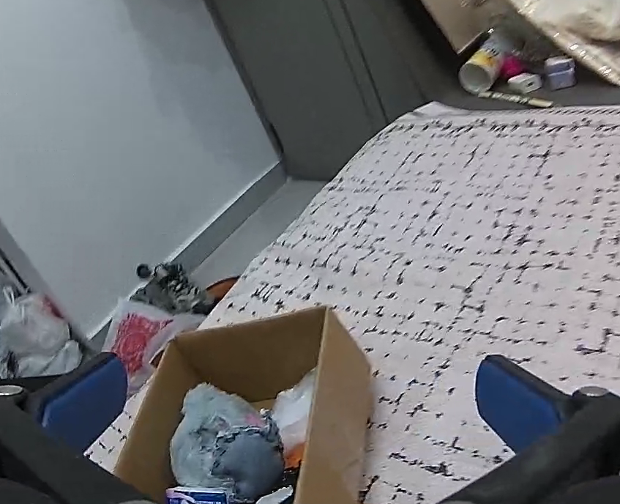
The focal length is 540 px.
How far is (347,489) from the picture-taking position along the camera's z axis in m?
0.341

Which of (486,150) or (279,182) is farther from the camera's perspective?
(279,182)

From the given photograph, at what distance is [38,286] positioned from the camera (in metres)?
1.444

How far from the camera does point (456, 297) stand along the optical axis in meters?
0.491

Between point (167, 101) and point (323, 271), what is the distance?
118.5cm

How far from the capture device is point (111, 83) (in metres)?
1.451

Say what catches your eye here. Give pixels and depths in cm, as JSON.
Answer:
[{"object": "grey plush toy", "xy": [221, 442], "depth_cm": 35.3}]

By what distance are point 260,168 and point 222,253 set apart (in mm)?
353

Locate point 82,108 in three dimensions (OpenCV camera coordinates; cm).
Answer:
(-63.6, -39.6, 139.8)

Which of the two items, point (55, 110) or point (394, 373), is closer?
point (394, 373)

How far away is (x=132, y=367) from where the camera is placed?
1265mm

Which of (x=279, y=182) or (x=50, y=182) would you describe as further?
(x=279, y=182)

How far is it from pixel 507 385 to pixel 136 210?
5.150ft

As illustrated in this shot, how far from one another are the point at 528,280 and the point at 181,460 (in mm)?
334

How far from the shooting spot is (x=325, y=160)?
1.838m

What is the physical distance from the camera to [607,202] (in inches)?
19.69

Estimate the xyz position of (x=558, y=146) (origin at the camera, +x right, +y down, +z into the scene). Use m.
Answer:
(0.304, -0.126, 0.612)

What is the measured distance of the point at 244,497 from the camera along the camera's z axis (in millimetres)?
354
